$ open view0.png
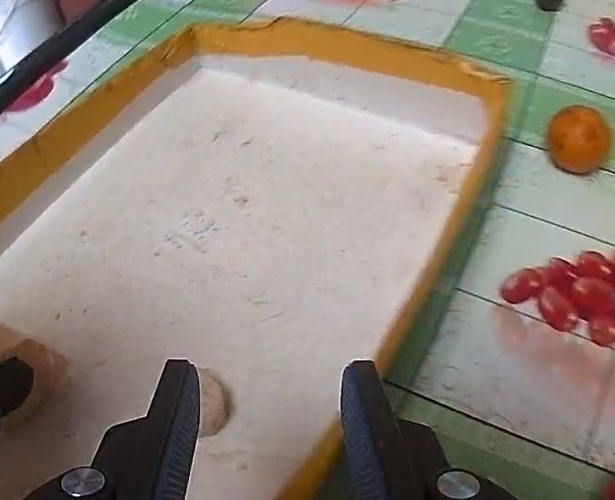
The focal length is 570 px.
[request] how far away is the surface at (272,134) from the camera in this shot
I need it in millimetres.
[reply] About 276 millimetres.
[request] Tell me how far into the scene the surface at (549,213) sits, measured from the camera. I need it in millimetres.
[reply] About 232 millimetres.
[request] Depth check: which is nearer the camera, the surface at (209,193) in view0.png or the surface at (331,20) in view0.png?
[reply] The surface at (209,193) in view0.png.
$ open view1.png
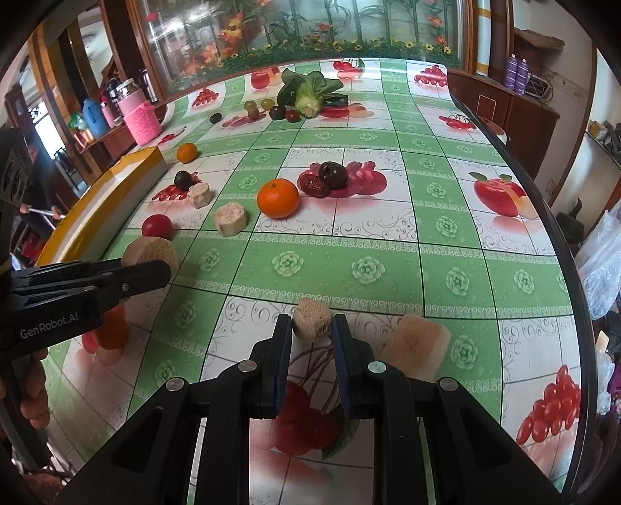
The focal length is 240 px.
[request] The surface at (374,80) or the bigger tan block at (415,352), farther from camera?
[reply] The surface at (374,80).
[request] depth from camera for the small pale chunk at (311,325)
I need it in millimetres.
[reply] About 117 millimetres.
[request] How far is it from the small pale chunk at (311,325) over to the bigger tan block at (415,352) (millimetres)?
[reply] About 53 millimetres.
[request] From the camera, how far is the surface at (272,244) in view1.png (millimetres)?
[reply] About 187 millimetres.
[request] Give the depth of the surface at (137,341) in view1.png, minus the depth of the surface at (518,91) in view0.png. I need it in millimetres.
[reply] -137 millimetres.
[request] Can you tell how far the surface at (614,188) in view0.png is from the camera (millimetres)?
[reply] About 237 millimetres.
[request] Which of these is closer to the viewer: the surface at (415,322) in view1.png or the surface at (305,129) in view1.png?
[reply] The surface at (415,322) in view1.png.
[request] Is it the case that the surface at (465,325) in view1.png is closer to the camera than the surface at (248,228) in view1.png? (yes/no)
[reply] Yes.
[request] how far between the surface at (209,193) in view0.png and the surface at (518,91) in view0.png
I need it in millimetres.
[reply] About 174 millimetres.
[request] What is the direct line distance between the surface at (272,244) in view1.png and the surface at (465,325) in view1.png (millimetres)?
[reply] About 153 millimetres.
